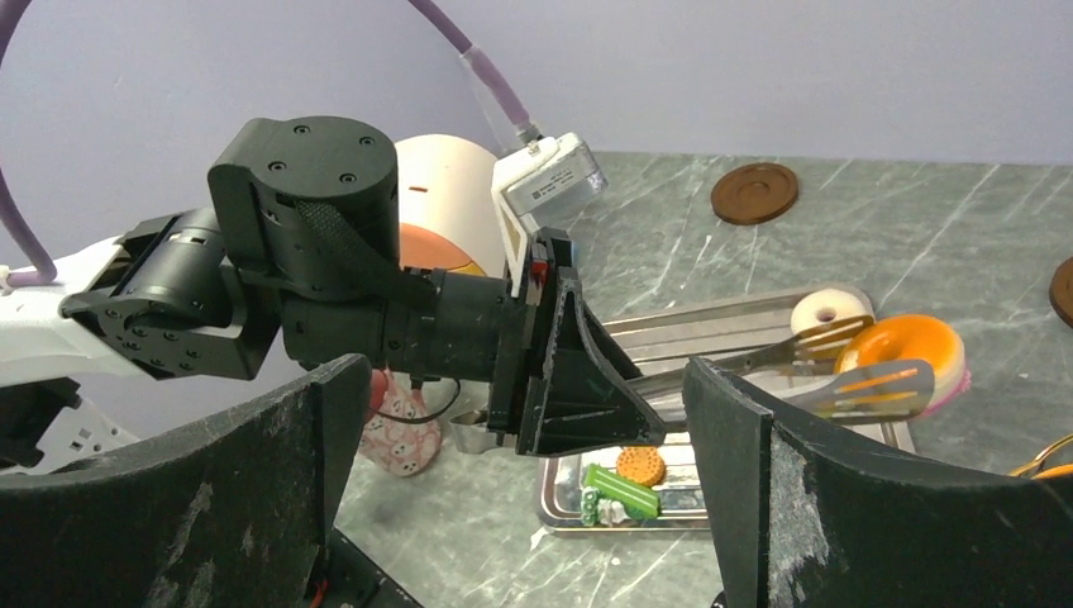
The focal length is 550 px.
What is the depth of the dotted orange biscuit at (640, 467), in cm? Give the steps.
True size: about 4.8 cm
Opposite edges: (616, 467), (664, 467)
Size in pixels = 664 - 616 = 48 px
Depth = focal length * true size / size in pixels = 550 * 4.8 / 48 = 55.0 cm
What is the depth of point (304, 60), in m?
0.800
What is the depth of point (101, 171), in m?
0.648
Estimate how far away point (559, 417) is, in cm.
28.7
